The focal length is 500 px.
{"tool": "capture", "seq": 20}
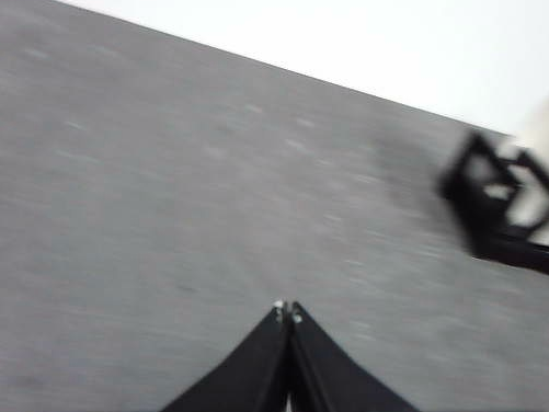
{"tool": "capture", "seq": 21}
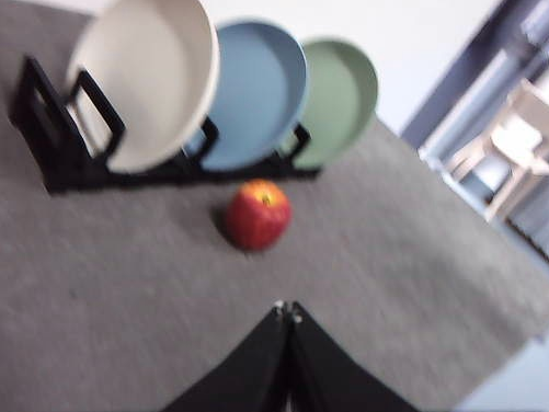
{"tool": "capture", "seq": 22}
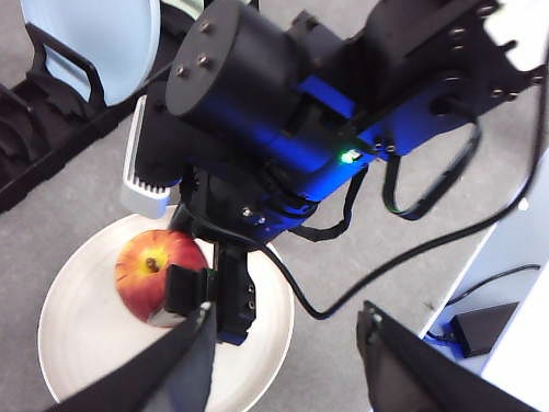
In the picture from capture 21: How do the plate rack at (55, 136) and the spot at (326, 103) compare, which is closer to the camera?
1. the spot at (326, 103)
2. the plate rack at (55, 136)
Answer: 2. the plate rack at (55, 136)
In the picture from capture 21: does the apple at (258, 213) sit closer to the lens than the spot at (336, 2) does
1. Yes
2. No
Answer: 1. Yes
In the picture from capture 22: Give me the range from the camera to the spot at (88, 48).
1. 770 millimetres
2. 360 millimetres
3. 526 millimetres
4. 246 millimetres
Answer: 3. 526 millimetres
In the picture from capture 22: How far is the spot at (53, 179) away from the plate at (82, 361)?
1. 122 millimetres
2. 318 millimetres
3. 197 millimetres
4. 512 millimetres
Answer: 3. 197 millimetres
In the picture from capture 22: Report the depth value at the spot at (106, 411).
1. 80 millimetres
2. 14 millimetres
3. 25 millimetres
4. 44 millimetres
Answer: 1. 80 millimetres
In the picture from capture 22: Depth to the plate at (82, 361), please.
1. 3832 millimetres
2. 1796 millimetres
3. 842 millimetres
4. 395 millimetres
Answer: 4. 395 millimetres
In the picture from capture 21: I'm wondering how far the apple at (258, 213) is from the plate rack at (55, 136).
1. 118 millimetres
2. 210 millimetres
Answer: 2. 210 millimetres
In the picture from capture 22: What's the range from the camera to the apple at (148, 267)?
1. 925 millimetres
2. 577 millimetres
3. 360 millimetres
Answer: 3. 360 millimetres
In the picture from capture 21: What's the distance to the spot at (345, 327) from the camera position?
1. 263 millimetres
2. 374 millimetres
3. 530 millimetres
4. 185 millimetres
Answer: 3. 530 millimetres
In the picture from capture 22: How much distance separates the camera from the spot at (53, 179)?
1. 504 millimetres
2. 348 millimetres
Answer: 1. 504 millimetres
